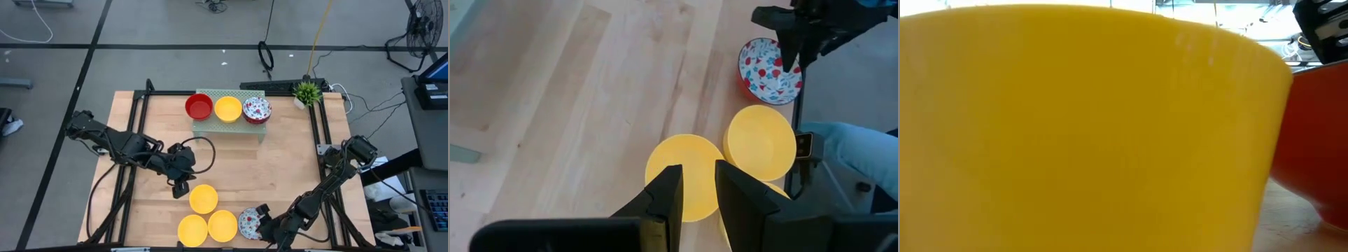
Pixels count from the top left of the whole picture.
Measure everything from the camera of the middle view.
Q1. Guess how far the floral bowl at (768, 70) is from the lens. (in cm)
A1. 41.0 centimetres

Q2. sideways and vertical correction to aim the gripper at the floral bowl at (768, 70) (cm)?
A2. right: 15.7 centimetres, then up: 1.4 centimetres

